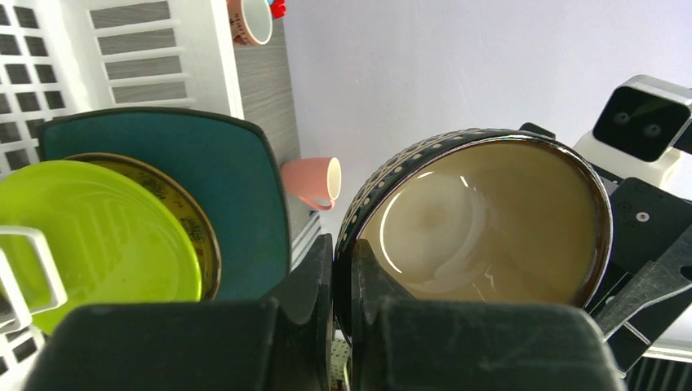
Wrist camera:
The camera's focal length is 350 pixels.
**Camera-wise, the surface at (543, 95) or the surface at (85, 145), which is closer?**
surface at (85, 145)

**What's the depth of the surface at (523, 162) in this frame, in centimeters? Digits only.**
14.6

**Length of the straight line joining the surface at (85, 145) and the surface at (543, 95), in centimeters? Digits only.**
70.5

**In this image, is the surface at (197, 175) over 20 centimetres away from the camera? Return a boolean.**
True

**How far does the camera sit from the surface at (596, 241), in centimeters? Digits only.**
15.0

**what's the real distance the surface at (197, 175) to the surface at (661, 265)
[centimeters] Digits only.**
29.7

